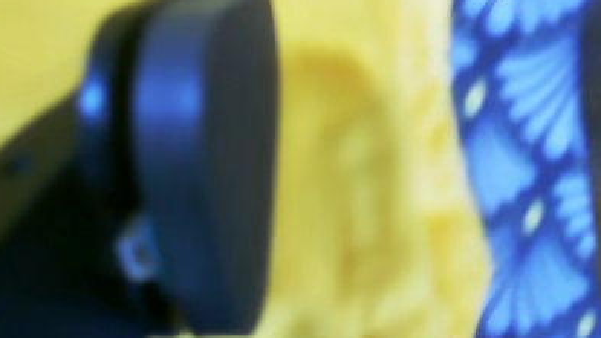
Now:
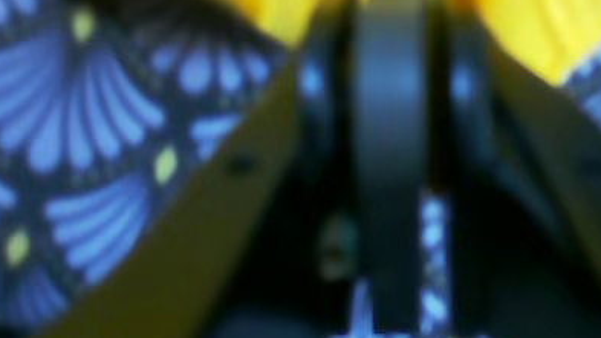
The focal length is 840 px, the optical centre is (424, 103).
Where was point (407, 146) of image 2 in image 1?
moved
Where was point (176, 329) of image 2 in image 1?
on the gripper
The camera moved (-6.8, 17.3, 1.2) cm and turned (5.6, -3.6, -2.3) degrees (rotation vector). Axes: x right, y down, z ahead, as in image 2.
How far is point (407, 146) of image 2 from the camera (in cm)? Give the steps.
In image 1: it moved, so can't triangulate
Depth ~ 9.3 cm
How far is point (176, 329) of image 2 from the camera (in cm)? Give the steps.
In image 1: it moves with the camera, so can't triangulate
Depth ~ 6.3 cm
